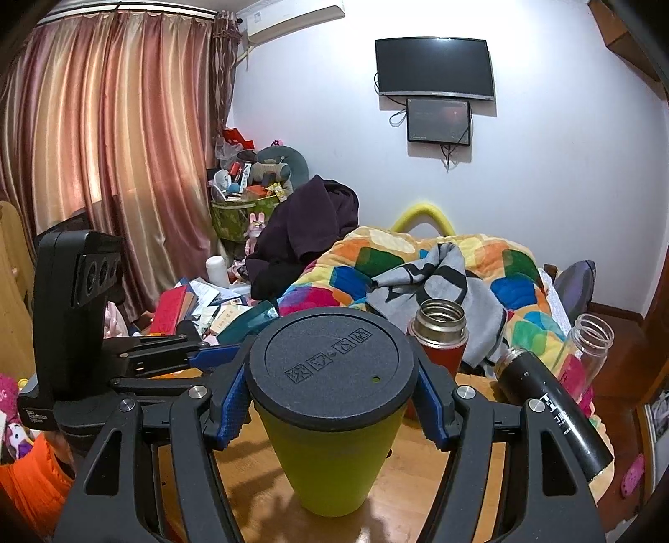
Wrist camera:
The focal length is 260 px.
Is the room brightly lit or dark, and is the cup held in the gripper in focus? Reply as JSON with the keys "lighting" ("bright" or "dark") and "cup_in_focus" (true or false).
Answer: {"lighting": "bright", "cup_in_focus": true}
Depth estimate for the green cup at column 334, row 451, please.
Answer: 7.5 centimetres
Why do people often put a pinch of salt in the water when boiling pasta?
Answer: They add salt so the pasta takes on more flavour as it cooks.
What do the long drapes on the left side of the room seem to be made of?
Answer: They seem to be made of a shiny, satin-like fabric.
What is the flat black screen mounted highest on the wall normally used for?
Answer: It is normally used for watching shows, films or other video.
